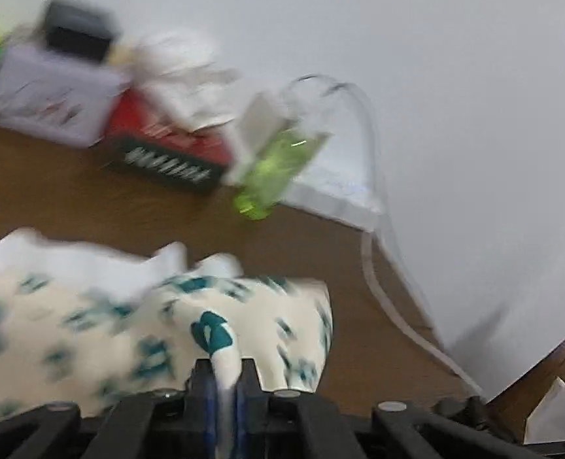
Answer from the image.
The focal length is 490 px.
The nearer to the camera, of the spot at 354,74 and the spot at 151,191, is the spot at 151,191.
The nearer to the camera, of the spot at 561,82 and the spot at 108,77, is the spot at 108,77.
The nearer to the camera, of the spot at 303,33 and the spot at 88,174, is the spot at 88,174.
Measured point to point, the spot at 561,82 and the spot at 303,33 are 40.8 cm apart.
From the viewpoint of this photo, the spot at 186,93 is 38.6 cm away.
